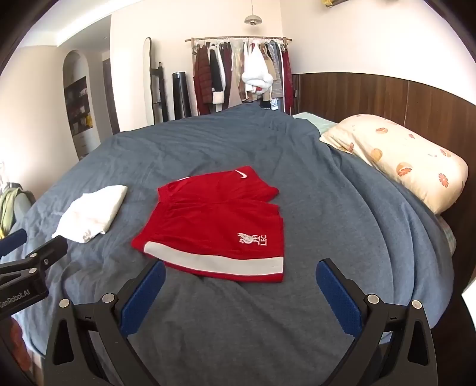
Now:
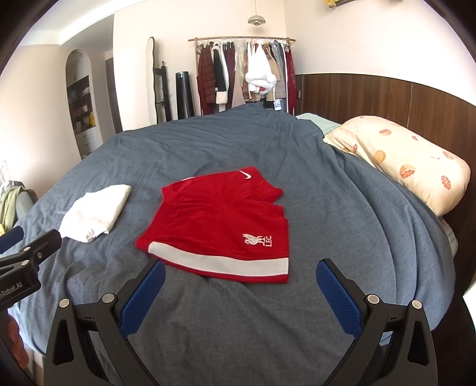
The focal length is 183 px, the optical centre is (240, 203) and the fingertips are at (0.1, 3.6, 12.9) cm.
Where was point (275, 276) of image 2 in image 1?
[270, 275]
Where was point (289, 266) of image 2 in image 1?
[284, 265]
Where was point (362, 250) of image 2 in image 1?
[358, 248]
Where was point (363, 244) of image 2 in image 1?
[359, 242]
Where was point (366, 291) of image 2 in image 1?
[366, 291]
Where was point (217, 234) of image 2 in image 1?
[211, 233]
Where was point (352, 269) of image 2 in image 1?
[348, 267]
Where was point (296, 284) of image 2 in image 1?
[291, 283]
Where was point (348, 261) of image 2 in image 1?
[344, 259]
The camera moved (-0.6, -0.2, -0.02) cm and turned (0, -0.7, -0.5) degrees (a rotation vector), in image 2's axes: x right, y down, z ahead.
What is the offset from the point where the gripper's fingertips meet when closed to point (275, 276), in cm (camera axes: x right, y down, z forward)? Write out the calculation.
In image 1: (270, 275)
Lens distortion: small
With the camera's turn undone = (270, 275) rotated by (0, 0.7, 0.5) degrees = (272, 275)
Shift in x = 272 - 275 = -3 px, too small to triangulate
Depth by eye ≈ 24.8 cm
Right of the camera ≈ 5.2 cm
Down from the camera ≈ 10.5 cm
Offset = (right, down, depth) - fingertips = (5.2, 10.5, 24.8) - (0.1, 3.6, 12.9) = (5.1, 6.9, 11.9) cm
Is that point where the fingertips would close? no
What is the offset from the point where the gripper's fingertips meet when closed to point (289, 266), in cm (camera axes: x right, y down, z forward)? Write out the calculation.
In image 1: (284, 265)
Lens distortion: small
With the camera's turn undone = (284, 265) rotated by (0, 0.7, 0.5) degrees = (286, 266)
Shift in x = 286 - 289 = -3 px, too small to triangulate
Depth by eye ≈ 26.5 cm
Right of the camera ≈ 7.7 cm
Down from the camera ≈ 9.8 cm
Offset = (right, down, depth) - fingertips = (7.7, 9.8, 26.5) - (0.1, 3.6, 12.9) = (7.6, 6.2, 13.6) cm
Is that point where the fingertips would close? no
